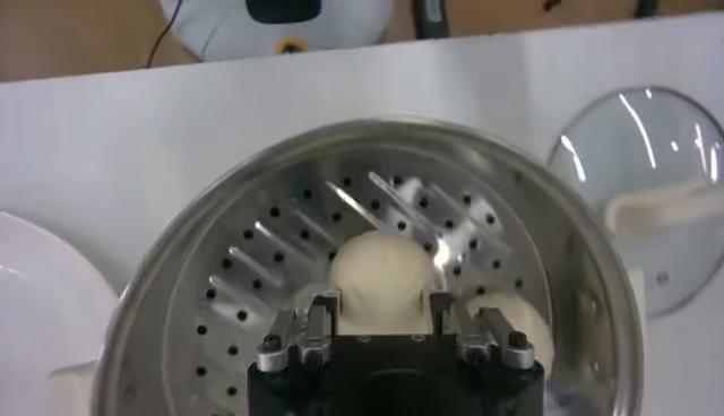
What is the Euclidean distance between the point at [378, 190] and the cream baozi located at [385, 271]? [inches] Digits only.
2
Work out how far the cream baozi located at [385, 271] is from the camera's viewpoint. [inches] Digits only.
9
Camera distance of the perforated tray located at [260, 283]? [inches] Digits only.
10
